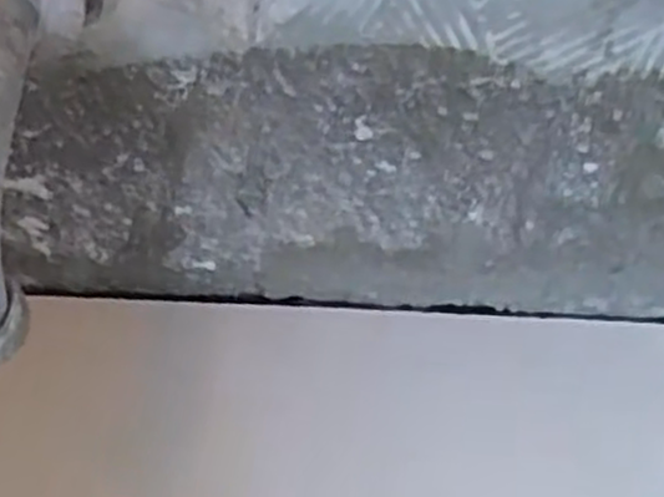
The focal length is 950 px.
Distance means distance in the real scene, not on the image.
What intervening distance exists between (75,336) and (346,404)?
169 mm

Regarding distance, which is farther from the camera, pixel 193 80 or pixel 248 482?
pixel 248 482

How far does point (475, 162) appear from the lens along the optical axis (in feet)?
1.77

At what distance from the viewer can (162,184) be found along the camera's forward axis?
1.795ft

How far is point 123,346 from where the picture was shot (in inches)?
22.41

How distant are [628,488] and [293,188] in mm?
245

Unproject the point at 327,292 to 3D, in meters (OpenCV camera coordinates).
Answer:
(-0.005, 0.028, 0.632)

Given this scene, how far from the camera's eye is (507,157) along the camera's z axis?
537 millimetres

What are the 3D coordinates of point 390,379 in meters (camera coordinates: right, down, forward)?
(0.033, 0.076, 0.571)

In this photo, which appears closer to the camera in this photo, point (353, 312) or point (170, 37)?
point (170, 37)

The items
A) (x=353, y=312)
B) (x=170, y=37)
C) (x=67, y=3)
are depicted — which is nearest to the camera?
(x=67, y=3)

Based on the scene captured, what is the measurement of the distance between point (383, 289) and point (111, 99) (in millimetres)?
228

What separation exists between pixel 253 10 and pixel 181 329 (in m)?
0.22

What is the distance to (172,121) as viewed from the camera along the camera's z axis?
0.51m

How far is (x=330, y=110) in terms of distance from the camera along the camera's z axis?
508mm

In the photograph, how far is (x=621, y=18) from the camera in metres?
0.47

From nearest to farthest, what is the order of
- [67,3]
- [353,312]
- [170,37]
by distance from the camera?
1. [67,3]
2. [170,37]
3. [353,312]

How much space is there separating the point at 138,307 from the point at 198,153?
0.433ft

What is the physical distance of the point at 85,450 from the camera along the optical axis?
21.43 inches

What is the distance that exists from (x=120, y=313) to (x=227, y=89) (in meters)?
0.18

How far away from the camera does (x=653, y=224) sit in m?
0.59

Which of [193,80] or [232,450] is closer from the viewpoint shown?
[193,80]

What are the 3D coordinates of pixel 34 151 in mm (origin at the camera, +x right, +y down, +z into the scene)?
(-170, -55, 522)
